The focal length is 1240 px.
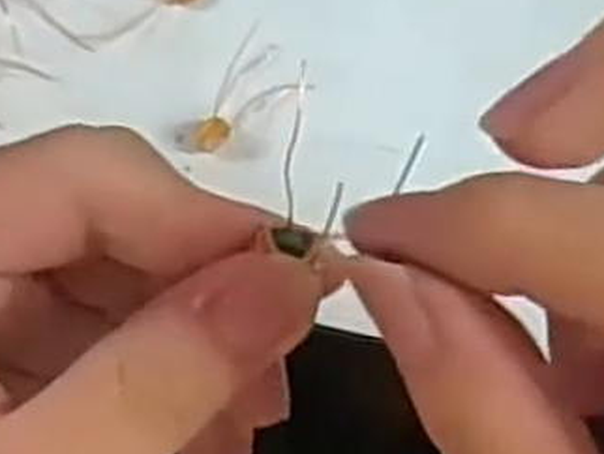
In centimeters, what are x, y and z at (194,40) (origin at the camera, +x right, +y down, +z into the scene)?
(-3.3, -5.6, 37.2)

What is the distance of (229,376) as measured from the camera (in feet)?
0.64

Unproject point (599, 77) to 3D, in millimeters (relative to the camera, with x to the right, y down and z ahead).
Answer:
(37, -18, 156)

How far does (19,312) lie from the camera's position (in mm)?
218

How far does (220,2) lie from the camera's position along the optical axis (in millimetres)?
376

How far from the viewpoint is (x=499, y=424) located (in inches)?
6.52

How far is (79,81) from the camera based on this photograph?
0.37 m

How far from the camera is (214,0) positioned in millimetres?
376

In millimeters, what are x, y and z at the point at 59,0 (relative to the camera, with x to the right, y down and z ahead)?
(-74, -68, 370)

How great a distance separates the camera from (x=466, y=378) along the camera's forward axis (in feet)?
0.54

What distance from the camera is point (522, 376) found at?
0.539 feet

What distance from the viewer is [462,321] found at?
16.2 cm
